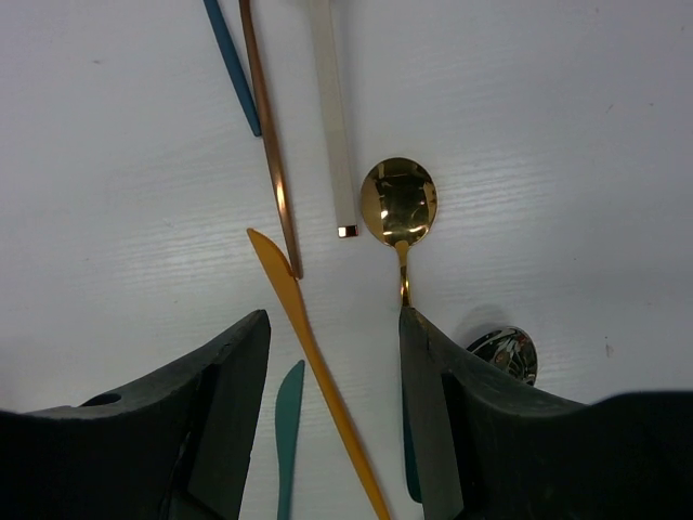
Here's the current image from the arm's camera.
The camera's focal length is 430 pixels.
Q: Suppose the gold spoon located at 397,190 was accidentally set down in the teal knife located at 287,412's spot. To return it, should it go right or left in this view?
A. left B. right
A: B
Q: In a horizontally flipped copy of this image, which side of the gold spoon located at 397,190 would the teal knife located at 287,412 be on, left or right?
A. left B. right
A: B
